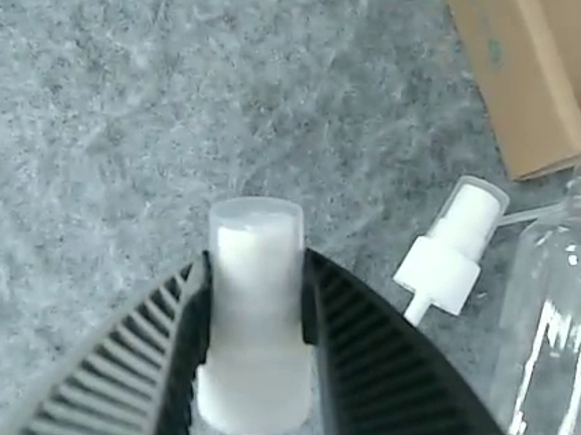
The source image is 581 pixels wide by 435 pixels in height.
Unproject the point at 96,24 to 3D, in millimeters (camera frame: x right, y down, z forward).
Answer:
(-78, -78, 249)

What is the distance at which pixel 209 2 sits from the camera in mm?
246

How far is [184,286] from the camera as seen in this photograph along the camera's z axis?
0.391 feet

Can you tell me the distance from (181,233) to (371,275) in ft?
0.24

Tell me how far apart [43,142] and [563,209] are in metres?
0.20

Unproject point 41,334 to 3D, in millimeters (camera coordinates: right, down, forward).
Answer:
(-96, 45, 240)

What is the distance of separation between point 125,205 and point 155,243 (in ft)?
0.06

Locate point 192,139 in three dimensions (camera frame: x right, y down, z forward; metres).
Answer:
(-0.037, -0.030, 0.237)

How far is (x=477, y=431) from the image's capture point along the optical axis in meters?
0.09

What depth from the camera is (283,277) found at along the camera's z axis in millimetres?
128

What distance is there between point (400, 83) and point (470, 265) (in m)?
0.08

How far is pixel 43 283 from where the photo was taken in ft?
0.79

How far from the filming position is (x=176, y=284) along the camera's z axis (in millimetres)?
121

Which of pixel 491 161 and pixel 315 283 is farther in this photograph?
pixel 491 161

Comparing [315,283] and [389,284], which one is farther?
[389,284]

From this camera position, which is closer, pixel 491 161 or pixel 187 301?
pixel 187 301

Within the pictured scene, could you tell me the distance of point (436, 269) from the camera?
20.4cm

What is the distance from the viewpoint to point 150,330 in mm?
106

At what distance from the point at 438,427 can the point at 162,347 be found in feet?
0.15

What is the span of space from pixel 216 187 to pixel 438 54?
100 millimetres

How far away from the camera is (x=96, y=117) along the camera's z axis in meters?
0.24
